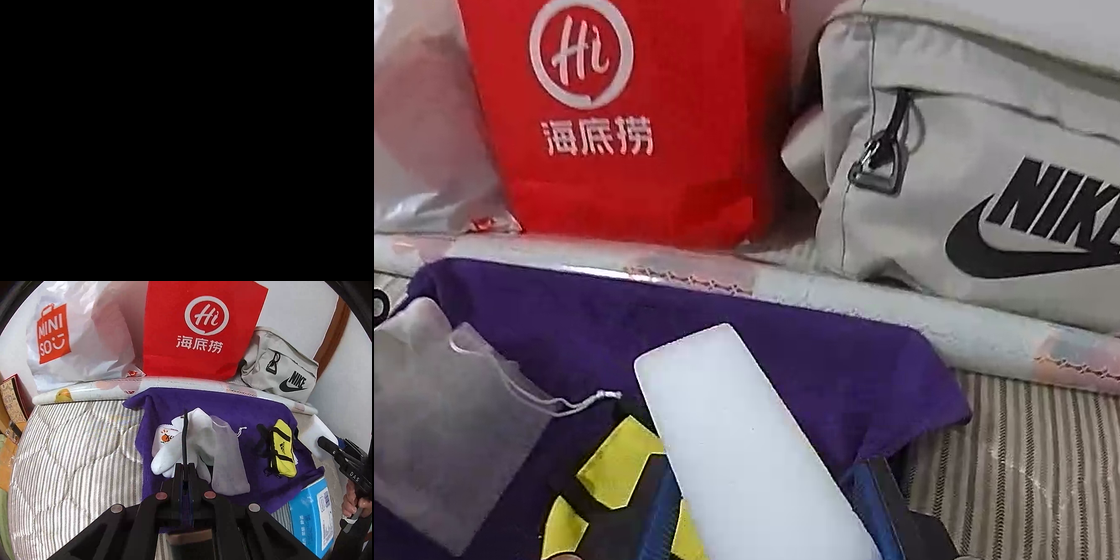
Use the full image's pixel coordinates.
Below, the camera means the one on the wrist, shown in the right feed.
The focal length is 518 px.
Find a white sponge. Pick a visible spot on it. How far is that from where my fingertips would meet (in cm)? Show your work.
Where the fingertips would meet: pixel (772, 481), depth ~ 12.9 cm
White sponge: pixel (749, 488), depth ~ 10.9 cm
Ahead = object depth - fingertip depth = 10.9 - 12.9 = -2.0 cm
Right of the fingertips ~ -0.5 cm
Down from the fingertips ~ -0.4 cm
Distance = sqrt(ahead**2 + right**2 + down**2) = sqrt((-2.0)**2 + (-0.5)**2 + (-0.4)**2) = 2.1 cm
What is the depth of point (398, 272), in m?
0.371
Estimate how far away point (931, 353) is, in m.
0.246
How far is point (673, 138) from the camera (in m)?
0.321
